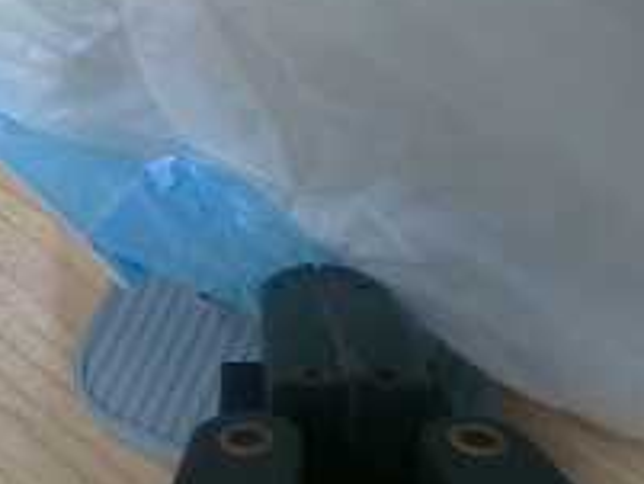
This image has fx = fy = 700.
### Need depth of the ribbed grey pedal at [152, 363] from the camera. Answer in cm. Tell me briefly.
Depth: 11 centimeters.

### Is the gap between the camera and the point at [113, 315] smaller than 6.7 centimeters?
No

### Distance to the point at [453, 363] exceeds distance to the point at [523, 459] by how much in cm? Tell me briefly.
3 centimeters behind.

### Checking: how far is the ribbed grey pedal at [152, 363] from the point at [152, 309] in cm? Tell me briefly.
Close to 1 centimeter.

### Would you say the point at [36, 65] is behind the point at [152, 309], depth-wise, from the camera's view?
No

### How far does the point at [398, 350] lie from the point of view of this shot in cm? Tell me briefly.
Roughly 8 centimeters.

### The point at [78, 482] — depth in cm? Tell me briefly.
It's about 11 centimeters away.

